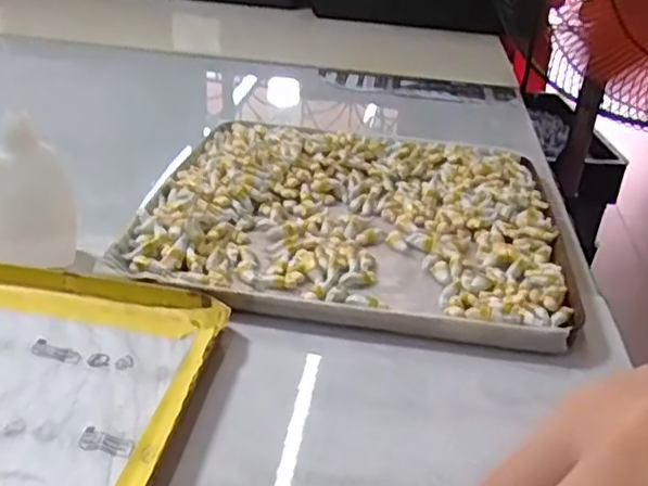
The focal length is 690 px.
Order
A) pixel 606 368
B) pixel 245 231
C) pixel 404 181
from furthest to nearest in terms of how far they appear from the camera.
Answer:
pixel 404 181
pixel 245 231
pixel 606 368

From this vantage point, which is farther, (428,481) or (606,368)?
(606,368)

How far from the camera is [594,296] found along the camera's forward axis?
369 millimetres

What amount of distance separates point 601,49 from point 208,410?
0.57 meters

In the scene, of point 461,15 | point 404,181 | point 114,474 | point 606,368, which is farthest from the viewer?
point 461,15

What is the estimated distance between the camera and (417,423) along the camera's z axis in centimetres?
28.2

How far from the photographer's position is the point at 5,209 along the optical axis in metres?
0.34

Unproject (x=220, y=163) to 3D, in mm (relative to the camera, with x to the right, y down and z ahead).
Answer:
(-67, -52, 445)

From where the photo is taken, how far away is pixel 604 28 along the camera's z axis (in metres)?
0.65

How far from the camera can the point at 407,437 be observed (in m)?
0.27

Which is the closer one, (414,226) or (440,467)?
(440,467)

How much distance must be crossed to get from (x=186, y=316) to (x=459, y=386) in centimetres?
12.9

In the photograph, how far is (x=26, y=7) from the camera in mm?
1024

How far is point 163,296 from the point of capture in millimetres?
328

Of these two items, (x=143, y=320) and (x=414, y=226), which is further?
(x=414, y=226)

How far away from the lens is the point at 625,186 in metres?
2.23

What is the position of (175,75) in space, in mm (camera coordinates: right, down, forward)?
(-131, -147, 606)

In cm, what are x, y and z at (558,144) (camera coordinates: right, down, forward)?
(60.2, -25.2, 177.0)

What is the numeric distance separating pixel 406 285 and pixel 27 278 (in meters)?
0.19

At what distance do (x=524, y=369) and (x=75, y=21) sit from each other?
0.91 metres

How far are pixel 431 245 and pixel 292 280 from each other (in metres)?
0.09

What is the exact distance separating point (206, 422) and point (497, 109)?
474 mm

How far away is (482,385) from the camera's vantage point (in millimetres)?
304
